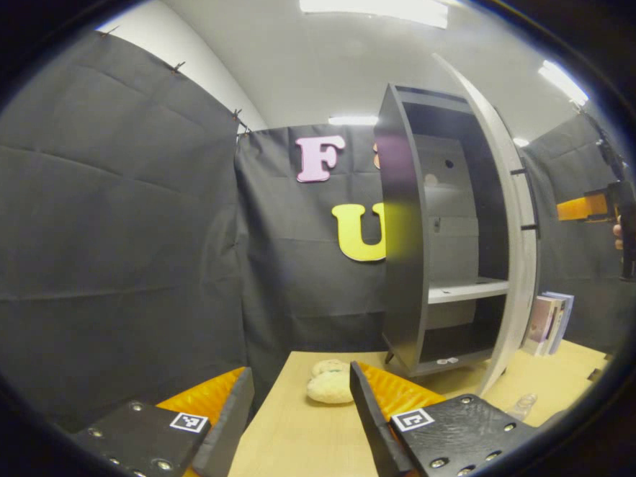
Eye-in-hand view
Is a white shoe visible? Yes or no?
No

Q: distance between the spot at pixel (220, 100) and the dark cabinet @ (405, 243)? Roughly is fine. Say it as you would aloud.
Two hundred twenty-four centimetres

